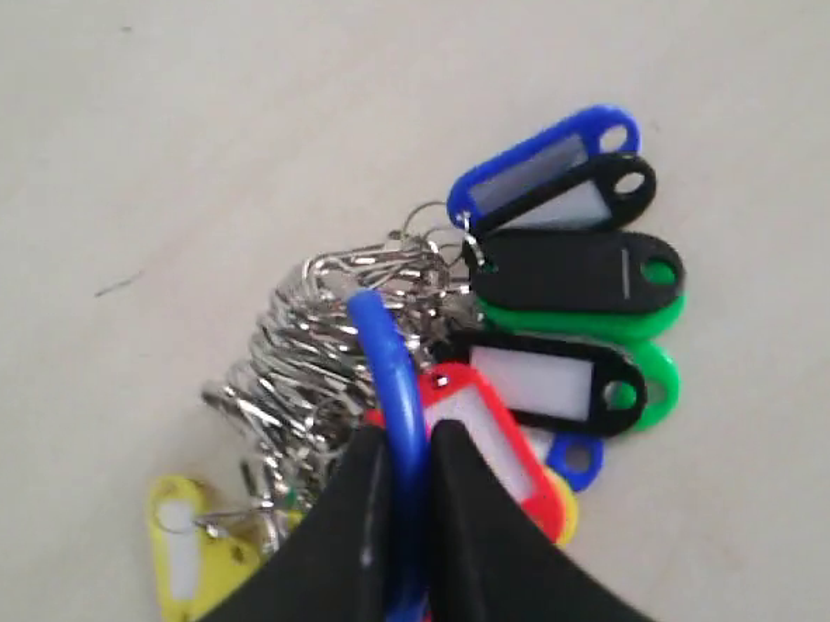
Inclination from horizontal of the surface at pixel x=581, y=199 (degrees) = 19
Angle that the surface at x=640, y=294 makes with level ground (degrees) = 16
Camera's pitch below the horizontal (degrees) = 65
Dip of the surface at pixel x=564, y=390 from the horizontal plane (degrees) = 1
